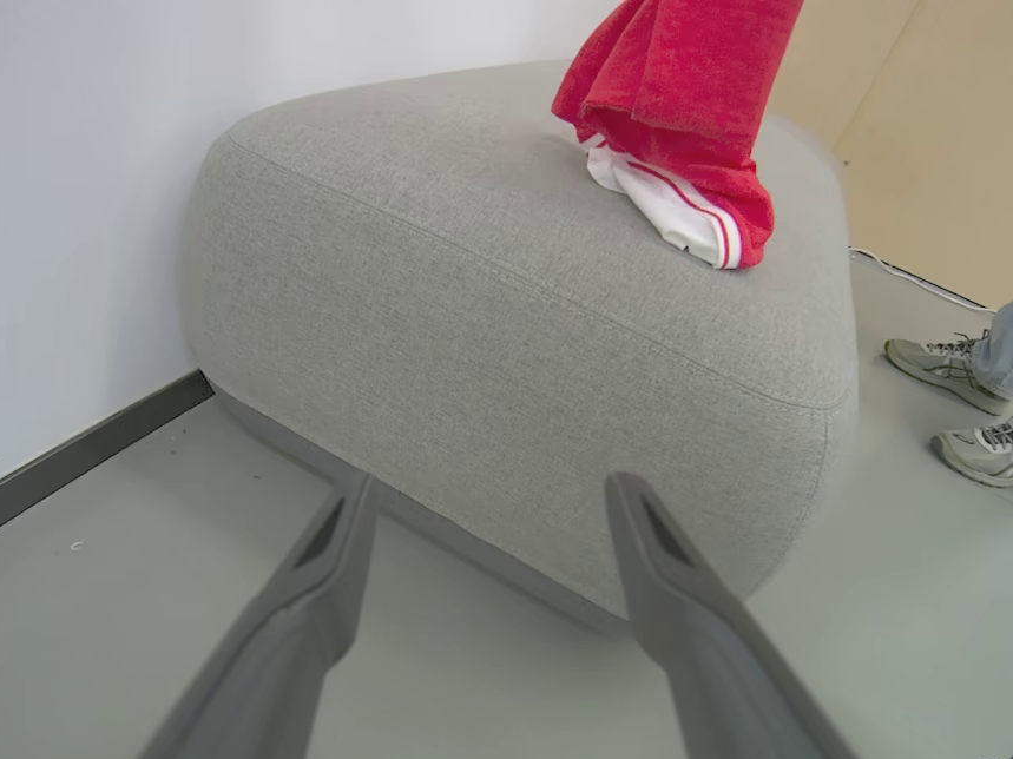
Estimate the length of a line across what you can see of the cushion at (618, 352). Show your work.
Real size ~ 50.5 cm
Edges: (182, 236), (856, 416)
Apparent size = sqrt((856 - 182)**2 + (416 - 236)**2) = 698 px
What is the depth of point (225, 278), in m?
0.438
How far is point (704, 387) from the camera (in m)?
0.360
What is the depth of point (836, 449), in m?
0.369
